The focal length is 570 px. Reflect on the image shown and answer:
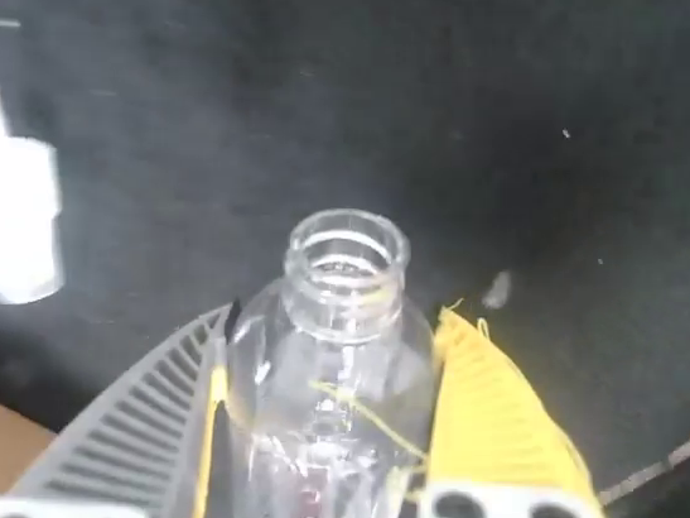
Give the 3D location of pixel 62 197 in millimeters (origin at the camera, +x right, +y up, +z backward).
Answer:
(-82, 18, -163)

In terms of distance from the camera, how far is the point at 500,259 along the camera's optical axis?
18.2 cm

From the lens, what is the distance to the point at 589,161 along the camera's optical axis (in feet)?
0.548

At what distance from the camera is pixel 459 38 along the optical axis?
14.8cm

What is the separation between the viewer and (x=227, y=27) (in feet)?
0.467

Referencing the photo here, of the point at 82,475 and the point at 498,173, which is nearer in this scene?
the point at 82,475

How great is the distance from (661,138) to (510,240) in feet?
0.161

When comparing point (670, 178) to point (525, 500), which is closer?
point (525, 500)

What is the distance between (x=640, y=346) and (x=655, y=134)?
0.248 ft

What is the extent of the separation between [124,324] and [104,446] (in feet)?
0.352

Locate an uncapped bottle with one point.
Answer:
(336, 369)

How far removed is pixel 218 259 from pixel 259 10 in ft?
0.242

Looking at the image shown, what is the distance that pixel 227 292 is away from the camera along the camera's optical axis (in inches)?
7.19

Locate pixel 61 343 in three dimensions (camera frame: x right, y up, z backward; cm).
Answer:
(-9.5, -2.8, -18.9)

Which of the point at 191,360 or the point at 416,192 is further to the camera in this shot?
the point at 416,192

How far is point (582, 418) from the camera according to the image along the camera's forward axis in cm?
21.7

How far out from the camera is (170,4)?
139mm

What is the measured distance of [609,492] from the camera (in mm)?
238
